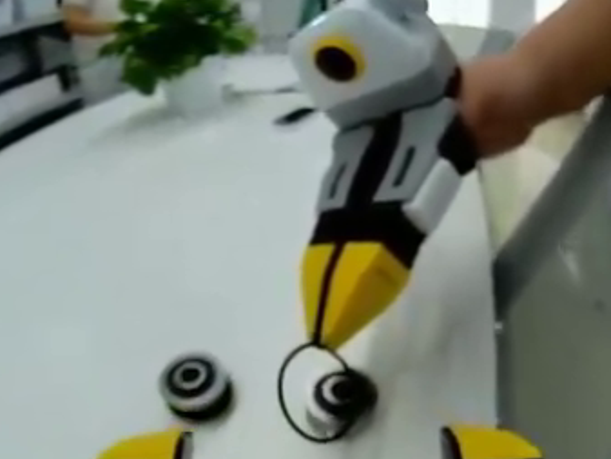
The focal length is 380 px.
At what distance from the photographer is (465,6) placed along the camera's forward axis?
4.093m

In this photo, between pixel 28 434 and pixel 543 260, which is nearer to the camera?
pixel 28 434

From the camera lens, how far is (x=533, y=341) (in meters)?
0.253

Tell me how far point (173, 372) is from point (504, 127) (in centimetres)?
24.9

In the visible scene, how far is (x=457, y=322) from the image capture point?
25.8 centimetres

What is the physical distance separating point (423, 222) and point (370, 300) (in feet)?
0.133

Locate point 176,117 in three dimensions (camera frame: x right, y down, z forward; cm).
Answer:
(-29.3, -25.9, 82.3)

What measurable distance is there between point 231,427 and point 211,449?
0.059ft

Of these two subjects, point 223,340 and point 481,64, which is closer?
point 481,64

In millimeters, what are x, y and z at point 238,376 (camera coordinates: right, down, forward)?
(-43, 92, 228)

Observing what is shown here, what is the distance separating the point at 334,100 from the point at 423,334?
0.163 metres

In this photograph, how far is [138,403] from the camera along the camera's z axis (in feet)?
0.684

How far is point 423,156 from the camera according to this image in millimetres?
167

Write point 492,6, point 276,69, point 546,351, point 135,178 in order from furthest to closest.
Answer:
point 492,6 → point 276,69 → point 135,178 → point 546,351

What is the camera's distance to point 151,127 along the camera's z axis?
0.769 m

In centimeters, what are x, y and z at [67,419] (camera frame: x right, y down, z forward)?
(-15.5, 12.0, 19.2)

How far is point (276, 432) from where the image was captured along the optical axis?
193mm

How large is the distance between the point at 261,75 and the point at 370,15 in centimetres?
116.3

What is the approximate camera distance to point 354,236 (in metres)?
0.171

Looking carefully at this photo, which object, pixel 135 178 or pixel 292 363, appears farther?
pixel 135 178

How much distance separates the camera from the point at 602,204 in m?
0.234

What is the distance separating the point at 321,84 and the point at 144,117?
0.811 metres

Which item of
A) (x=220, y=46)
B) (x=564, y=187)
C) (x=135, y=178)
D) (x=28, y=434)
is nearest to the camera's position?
(x=28, y=434)
